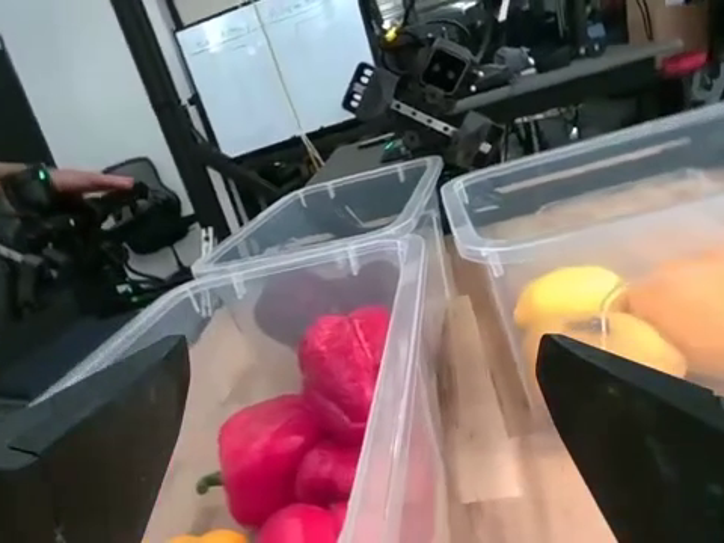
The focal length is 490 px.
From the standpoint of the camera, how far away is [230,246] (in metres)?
0.447

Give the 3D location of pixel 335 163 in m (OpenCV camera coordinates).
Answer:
(-0.074, -0.291, 1.327)

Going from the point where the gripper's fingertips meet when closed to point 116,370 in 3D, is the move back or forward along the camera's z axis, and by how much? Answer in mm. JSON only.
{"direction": "back", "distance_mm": 27}

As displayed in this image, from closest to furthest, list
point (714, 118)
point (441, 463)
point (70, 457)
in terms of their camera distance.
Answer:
point (70, 457) < point (441, 463) < point (714, 118)

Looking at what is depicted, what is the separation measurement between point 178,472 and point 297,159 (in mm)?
3156

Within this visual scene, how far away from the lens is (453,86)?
572 millimetres

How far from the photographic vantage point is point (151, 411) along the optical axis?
8.5 centimetres

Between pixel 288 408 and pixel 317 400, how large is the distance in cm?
3.2

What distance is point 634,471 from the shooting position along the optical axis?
0.083 m

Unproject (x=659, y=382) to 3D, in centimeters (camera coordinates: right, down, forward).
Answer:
(4.9, 1.8, 8.4)

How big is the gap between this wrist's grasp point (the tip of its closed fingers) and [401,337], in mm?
82

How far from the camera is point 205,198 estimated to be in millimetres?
766

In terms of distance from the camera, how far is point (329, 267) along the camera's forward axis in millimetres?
332

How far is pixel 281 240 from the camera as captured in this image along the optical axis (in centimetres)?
52.7

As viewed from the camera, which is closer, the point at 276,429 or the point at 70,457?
the point at 70,457

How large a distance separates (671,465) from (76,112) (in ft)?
12.415

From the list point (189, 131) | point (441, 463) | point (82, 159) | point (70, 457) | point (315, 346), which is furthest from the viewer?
point (82, 159)

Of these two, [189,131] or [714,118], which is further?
[189,131]

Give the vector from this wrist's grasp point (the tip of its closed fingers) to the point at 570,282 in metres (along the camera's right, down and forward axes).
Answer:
(0.102, -0.013, 0.145)

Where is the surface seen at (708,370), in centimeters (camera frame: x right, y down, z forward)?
(19.8, 5.7, 29.5)

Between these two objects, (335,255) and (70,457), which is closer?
(70,457)

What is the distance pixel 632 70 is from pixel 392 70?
0.617m

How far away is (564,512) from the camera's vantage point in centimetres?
27.4

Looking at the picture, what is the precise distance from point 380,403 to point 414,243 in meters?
0.144

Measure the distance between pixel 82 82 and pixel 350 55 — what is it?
72.37 inches

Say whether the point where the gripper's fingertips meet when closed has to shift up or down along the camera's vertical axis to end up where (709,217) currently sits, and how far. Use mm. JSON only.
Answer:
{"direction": "up", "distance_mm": 43}

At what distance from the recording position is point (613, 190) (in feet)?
1.336
